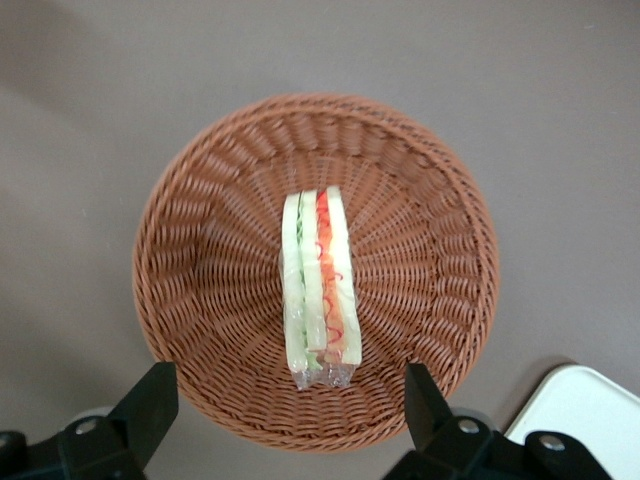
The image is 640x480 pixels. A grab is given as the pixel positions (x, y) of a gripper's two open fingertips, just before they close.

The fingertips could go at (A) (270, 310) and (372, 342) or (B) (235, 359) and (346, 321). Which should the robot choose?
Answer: A

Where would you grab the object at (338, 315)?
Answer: [[267, 286], [368, 277]]

